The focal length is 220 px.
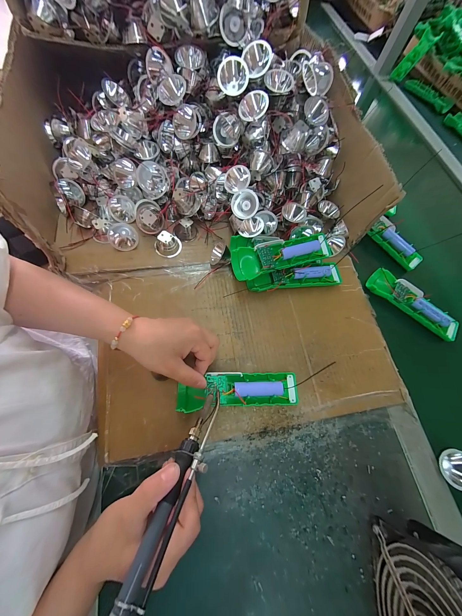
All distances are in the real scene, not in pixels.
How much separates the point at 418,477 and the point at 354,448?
0.261 feet

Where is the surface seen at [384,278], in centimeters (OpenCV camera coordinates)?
(26.3, -5.1, 38.4)

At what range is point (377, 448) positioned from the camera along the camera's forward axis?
295 millimetres

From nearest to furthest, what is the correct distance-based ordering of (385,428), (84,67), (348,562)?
(348,562), (385,428), (84,67)

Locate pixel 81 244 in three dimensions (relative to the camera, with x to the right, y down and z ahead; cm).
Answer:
(-23.2, -9.8, 34.6)

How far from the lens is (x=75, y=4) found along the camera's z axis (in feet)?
0.88

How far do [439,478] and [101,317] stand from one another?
0.45 meters

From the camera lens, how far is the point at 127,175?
34.8 centimetres

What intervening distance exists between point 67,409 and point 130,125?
0.39 metres

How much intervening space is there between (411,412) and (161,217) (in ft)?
1.54

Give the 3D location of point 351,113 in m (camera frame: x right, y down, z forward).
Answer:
(0.188, -0.303, 0.349)

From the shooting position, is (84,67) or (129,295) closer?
(129,295)

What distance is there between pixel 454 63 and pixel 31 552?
1095 millimetres

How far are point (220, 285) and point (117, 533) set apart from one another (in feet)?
1.00

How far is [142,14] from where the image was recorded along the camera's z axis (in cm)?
29.2

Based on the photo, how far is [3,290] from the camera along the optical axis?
0.22m

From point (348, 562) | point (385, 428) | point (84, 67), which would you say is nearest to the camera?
point (348, 562)

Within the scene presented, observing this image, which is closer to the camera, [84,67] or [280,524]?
[280,524]

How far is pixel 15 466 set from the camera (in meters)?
0.17

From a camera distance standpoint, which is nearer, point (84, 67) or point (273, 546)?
point (273, 546)

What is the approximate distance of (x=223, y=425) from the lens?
296 millimetres

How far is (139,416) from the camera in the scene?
293 mm

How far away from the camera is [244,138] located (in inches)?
13.77
